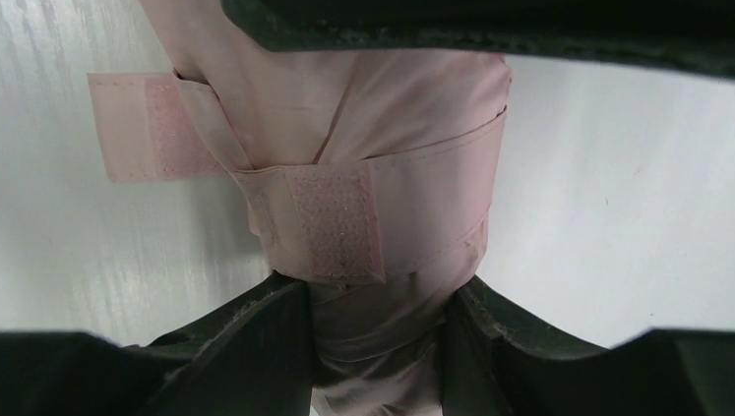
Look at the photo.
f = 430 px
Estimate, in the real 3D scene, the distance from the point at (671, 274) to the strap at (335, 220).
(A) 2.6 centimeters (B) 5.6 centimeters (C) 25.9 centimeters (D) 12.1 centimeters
C
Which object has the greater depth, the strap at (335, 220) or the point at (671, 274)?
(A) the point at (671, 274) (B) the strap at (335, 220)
A
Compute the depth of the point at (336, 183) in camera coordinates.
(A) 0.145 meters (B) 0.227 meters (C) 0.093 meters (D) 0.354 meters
C
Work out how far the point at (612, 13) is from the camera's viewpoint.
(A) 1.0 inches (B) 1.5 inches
B
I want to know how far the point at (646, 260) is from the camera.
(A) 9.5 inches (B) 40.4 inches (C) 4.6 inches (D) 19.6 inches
A
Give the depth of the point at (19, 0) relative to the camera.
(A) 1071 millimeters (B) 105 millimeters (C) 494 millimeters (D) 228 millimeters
B
